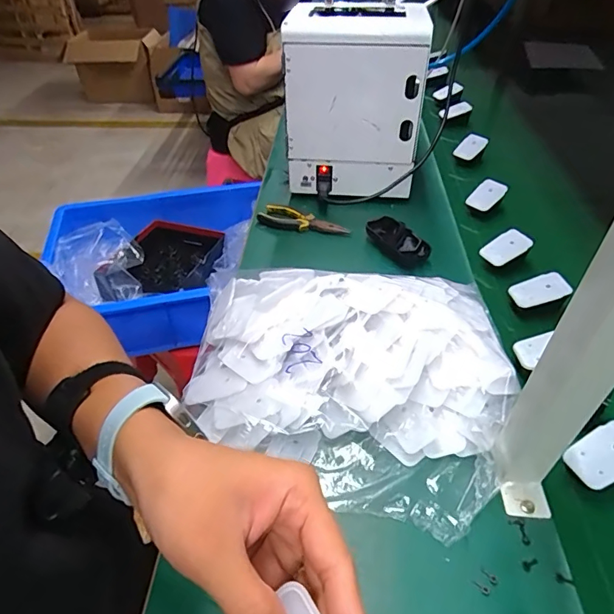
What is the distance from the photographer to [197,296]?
831 mm

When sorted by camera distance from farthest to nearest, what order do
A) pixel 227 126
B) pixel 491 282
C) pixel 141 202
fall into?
1. pixel 227 126
2. pixel 141 202
3. pixel 491 282

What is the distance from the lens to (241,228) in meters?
1.005

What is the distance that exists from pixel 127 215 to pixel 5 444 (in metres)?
0.891

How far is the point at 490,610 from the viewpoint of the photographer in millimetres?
357

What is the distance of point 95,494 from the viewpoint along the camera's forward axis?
0.310 m

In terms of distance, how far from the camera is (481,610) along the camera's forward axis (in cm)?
35.6

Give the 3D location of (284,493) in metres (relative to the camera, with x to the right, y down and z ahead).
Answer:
(-0.011, 0.091, 0.220)

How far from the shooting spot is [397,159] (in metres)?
0.745

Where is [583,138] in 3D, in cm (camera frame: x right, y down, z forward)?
(106.1, -64.4, 172.9)

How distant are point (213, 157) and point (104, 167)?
1.416 metres

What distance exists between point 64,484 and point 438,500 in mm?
315

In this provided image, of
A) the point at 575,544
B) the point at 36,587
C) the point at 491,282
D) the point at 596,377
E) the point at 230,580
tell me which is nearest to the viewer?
the point at 230,580

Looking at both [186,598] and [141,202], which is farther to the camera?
[141,202]

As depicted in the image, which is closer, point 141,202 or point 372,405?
point 372,405

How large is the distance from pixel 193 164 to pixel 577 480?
8.601ft

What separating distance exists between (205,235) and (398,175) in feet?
1.622

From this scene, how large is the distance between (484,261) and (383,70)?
318 millimetres

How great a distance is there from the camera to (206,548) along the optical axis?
193mm

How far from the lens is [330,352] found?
467 millimetres

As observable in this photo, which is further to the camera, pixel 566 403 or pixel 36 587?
pixel 566 403

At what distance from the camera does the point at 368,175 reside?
76.2cm

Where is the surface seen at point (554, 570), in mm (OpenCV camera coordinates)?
(208, 221, 379)
